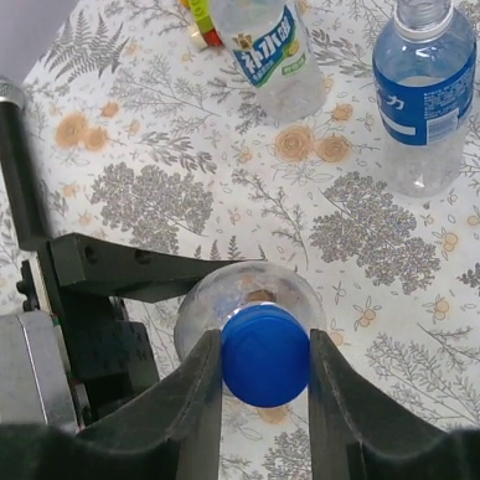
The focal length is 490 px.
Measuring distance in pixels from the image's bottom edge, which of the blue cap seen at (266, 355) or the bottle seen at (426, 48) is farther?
The bottle.
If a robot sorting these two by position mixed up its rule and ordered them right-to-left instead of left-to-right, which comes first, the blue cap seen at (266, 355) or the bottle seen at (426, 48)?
The bottle.
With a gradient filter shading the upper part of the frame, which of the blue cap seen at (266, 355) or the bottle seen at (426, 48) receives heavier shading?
The bottle.
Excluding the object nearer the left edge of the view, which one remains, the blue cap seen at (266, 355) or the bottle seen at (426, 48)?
The bottle.
